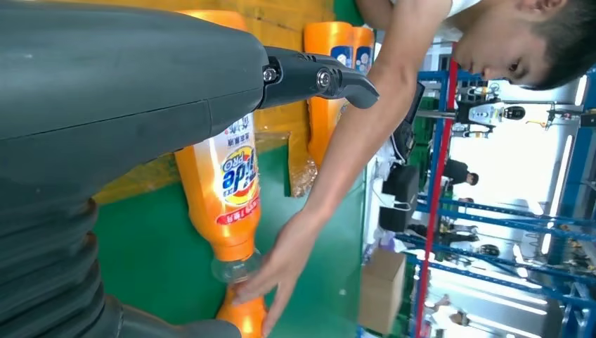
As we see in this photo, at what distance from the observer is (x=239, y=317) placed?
395mm

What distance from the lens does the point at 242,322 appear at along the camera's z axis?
397mm

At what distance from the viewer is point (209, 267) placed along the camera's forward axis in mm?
381

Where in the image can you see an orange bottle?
(228, 191)

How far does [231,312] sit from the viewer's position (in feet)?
1.294
